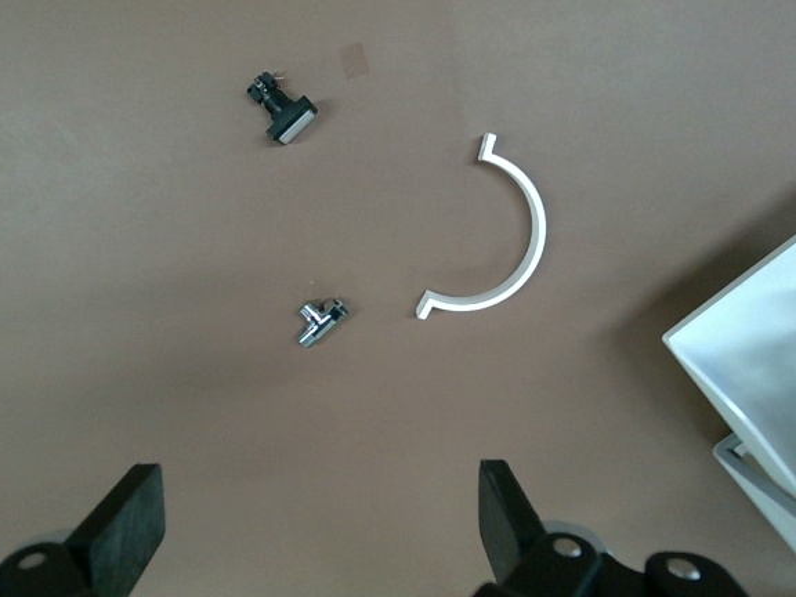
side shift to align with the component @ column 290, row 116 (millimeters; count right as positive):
-53
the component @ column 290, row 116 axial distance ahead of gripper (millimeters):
350
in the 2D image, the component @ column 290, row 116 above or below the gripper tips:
above
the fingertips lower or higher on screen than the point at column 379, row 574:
higher
